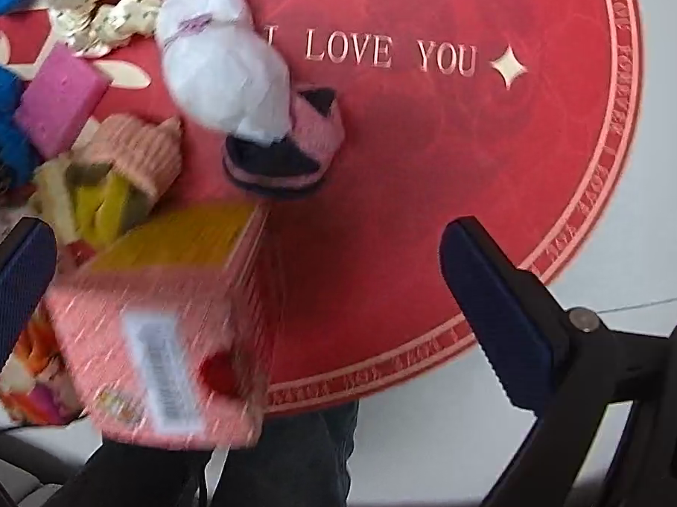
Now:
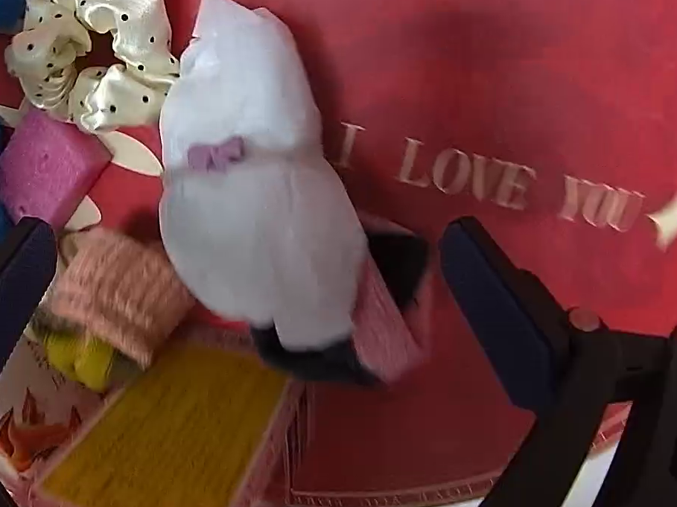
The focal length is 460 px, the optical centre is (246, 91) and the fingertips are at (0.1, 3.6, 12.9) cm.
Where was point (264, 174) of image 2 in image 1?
[224, 31]
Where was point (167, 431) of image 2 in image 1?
[173, 233]
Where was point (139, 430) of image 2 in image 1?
[152, 237]
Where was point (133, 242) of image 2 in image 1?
[136, 119]
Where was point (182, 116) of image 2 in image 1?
[173, 11]
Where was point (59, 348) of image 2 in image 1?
[86, 195]
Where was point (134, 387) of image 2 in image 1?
[142, 227]
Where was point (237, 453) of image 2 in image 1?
[226, 236]
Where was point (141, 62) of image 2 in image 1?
out of view
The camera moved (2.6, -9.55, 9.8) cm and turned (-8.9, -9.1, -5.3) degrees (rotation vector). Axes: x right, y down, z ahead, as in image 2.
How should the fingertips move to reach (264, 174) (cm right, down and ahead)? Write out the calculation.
Match in image 1: (224, 31)
Lens distortion: small
With the camera's turn undone = (224, 31) rotated by (8.9, 9.1, 5.3) degrees = (307, -43)
Disparity in y = -43 - 174 = -217 px
Pixels from centre = -43 - 91 = -134 px
Depth = (focal length * move down - pixels from centre * move ahead) / disparity = (460 * (-9.55) - (-134) * 9.8) / (-217) = (-4393 - (-1313.2)) / (-217) = -3079.8 / (-217) = 14.2 cm
Right of the camera = (x - centre x) * depth / focal length = (264 - 246) * 14.2 / 460 = 0.6 cm
Down from the camera = (y - centre y) * depth / focal length = (174 - 91) * 14.2 / 460 = 2.6 cm
From the fingertips = (right, down, depth) - fingertips = (0.6, 2.6, 14.2) - (0.1, 3.6, 12.9) = (0.5, -1.0, 1.3) cm
If I closed now, would that point be between the fingertips? no
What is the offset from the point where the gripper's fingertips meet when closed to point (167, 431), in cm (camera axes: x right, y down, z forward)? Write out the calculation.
Match in image 1: (173, 233)
Lens distortion: too large to triangulate
Depth ≈ 13.9 cm
Right of the camera ≈ -3.0 cm
Down from the camera ≈ 13.0 cm
From the fingertips = (right, down, depth) - fingertips = (-3.0, 13.0, 13.9) - (0.1, 3.6, 12.9) = (-3.1, 9.4, 1.0) cm
If I closed now, would that point be between the fingertips? no
